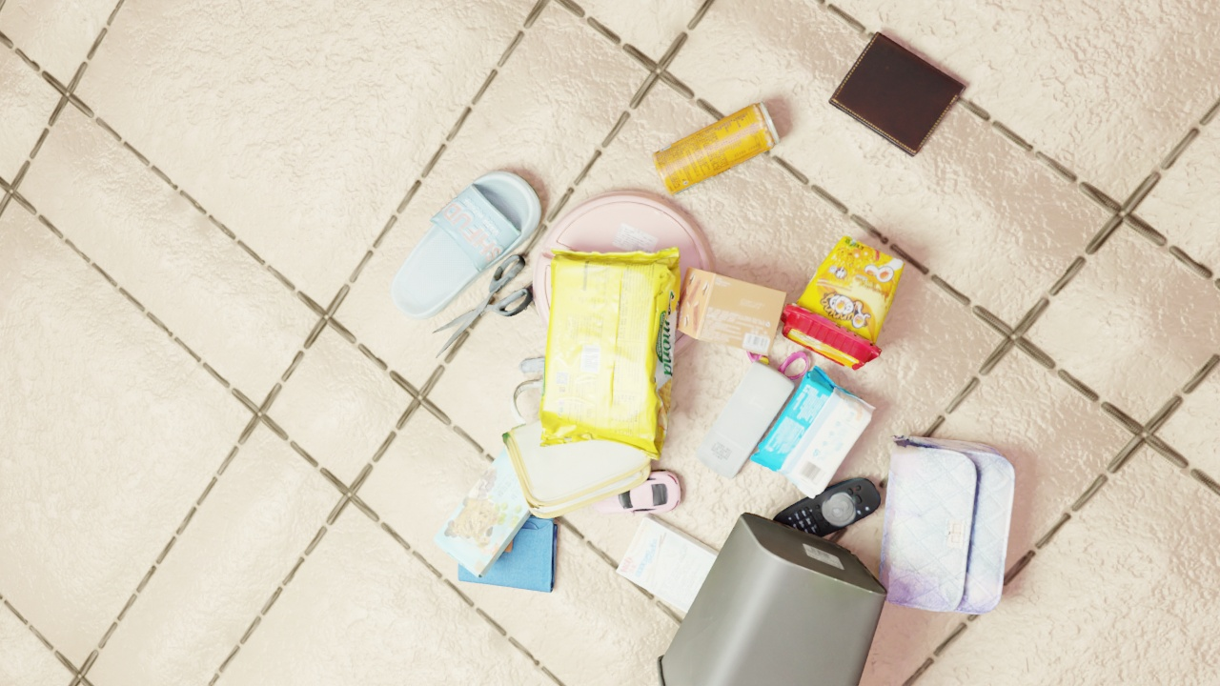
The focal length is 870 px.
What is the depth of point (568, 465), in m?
1.060
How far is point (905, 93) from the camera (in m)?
1.007
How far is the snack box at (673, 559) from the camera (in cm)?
110.4
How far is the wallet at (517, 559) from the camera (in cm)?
115.4
